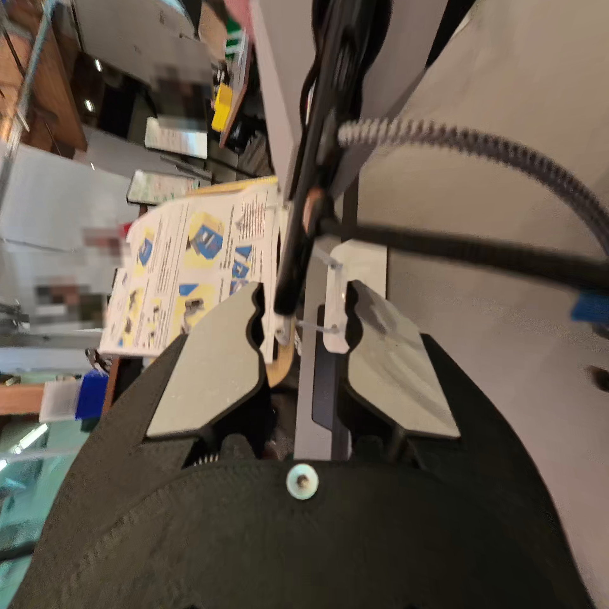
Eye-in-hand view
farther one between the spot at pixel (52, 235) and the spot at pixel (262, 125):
The spot at pixel (52, 235).
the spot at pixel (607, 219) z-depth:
7 centimetres.
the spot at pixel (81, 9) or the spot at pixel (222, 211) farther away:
The spot at pixel (81, 9).
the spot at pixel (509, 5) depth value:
32 centimetres.
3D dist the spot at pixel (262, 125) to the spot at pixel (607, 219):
280 centimetres.
